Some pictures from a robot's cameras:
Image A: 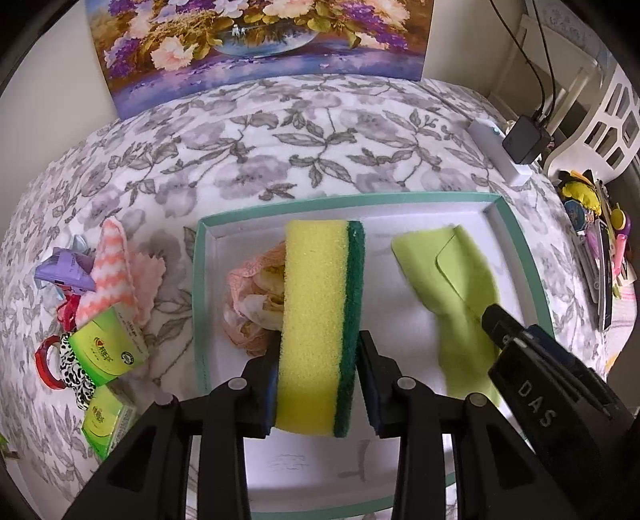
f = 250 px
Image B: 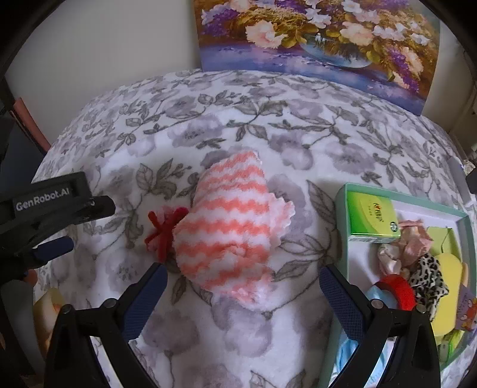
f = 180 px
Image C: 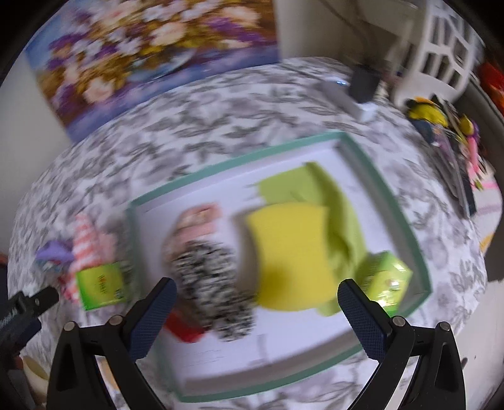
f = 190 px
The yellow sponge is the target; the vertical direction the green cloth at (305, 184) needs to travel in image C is down.
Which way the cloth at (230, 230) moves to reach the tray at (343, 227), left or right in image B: right.
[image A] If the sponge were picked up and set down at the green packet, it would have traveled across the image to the left.
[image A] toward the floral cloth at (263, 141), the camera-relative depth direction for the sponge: farther
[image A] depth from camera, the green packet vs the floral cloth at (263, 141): closer
